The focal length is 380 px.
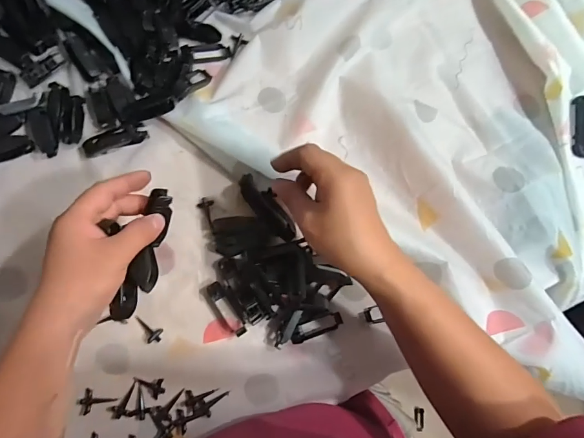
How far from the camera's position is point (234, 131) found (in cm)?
38.3

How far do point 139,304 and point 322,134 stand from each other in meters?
0.26

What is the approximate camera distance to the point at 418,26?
1.538 feet

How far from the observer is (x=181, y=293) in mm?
366

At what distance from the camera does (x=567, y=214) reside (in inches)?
17.49

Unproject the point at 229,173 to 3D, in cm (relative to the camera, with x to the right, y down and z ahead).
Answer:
(-6.7, -4.8, 39.3)

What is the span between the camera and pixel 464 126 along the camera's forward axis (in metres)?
0.46

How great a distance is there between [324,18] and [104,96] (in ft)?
0.83

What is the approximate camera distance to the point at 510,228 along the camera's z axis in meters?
0.44

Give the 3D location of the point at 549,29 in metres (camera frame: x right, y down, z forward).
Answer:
(0.299, -0.223, 0.472)

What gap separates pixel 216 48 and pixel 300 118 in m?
0.12

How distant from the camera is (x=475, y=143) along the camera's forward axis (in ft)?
1.48

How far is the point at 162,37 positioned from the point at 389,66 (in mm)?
260

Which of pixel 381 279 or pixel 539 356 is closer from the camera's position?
pixel 381 279

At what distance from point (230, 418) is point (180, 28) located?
0.40 m

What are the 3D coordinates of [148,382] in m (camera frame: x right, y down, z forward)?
(-0.137, 0.155, 0.346)

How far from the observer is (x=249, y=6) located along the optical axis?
42.0 cm

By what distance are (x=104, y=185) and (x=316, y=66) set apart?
0.884 feet

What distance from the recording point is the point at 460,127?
455mm

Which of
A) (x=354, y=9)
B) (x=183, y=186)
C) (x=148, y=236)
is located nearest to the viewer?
(x=148, y=236)

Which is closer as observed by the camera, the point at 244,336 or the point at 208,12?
the point at 244,336

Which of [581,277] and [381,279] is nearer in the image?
[381,279]

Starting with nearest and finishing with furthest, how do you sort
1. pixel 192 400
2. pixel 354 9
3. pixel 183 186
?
pixel 192 400 < pixel 183 186 < pixel 354 9
